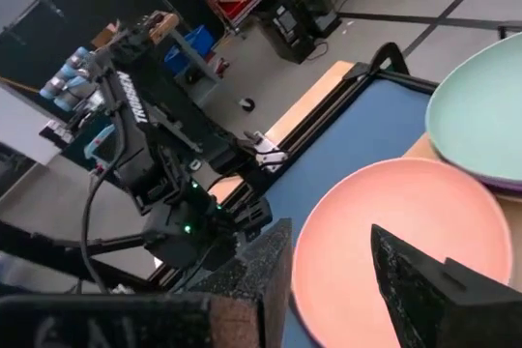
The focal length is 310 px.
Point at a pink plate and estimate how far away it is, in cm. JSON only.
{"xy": [410, 194], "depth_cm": 33.9}
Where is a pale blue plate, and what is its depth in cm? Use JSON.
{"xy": [515, 121], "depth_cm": 32.1}
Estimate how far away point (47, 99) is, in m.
2.124
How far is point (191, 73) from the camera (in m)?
3.144
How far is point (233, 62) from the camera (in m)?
3.915
